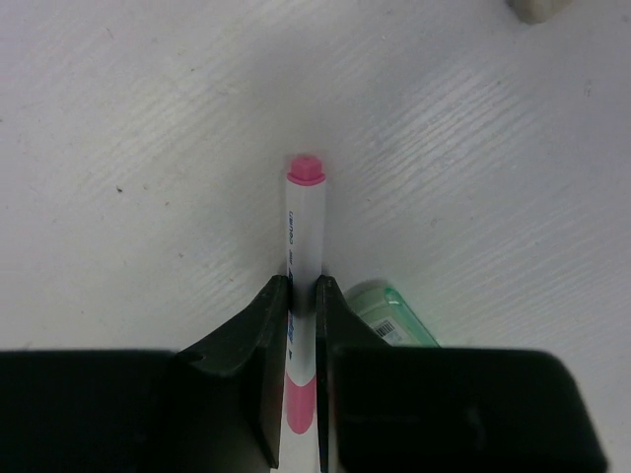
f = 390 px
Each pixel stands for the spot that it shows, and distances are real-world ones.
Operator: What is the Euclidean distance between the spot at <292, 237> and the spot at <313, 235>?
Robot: distance from the spot at <292, 237> to the spot at <313, 235> is roughly 8 millimetres
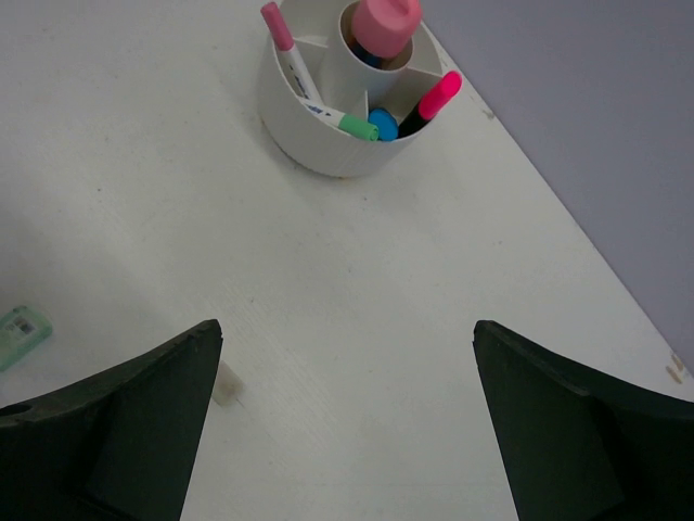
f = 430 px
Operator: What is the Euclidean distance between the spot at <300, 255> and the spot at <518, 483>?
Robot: distance from the spot at <300, 255> to the spot at <518, 483> is roughly 289 millimetres
